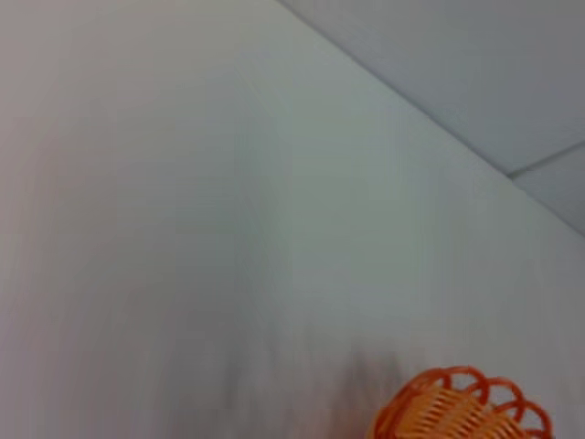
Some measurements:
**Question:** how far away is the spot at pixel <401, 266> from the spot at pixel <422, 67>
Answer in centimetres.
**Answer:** Around 17.6 centimetres, point to point.

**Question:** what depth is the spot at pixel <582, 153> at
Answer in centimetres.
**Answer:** It's roughly 51.9 centimetres from the lens.

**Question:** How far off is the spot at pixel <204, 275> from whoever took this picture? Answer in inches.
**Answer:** I'd say 8.7 inches.

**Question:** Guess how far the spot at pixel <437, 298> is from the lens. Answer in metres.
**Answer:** The depth is 0.338 metres.

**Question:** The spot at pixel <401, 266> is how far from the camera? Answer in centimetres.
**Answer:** Estimated at 32.3 centimetres.

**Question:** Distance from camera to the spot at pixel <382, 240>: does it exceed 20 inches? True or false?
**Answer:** false

